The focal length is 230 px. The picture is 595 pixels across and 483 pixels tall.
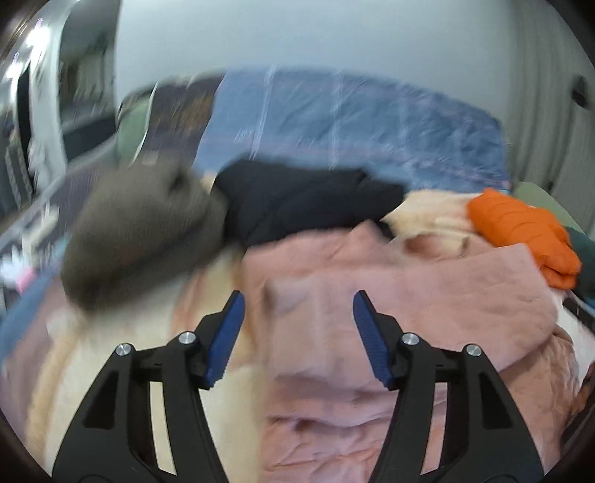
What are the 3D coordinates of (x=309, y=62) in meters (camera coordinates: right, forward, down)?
(0.060, 0.890, -0.854)

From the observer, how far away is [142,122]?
0.931 m

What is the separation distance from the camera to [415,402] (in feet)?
0.142

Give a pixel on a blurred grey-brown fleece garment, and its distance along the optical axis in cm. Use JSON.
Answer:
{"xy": [141, 230], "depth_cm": 22.3}

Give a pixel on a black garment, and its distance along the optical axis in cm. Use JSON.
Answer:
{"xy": [308, 200], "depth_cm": 27.5}

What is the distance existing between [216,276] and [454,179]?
1.033 meters

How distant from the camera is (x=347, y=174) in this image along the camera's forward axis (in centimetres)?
34.3

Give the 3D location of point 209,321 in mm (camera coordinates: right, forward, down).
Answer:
(-36, 85, 36)

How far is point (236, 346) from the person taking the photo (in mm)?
196

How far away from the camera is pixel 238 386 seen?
0.163m

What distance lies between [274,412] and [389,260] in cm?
22.1

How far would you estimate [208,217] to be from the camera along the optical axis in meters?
0.289

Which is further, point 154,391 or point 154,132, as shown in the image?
point 154,132

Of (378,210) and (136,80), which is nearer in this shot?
(378,210)

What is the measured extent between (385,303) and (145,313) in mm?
279

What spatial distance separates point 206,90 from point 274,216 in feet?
3.353

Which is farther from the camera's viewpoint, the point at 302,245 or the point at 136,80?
the point at 136,80

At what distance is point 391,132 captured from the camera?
2.836 feet

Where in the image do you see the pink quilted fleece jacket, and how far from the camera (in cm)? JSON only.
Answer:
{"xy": [391, 297], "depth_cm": 21.5}

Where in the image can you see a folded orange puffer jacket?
[521, 230]

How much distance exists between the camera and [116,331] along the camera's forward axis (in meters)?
0.200
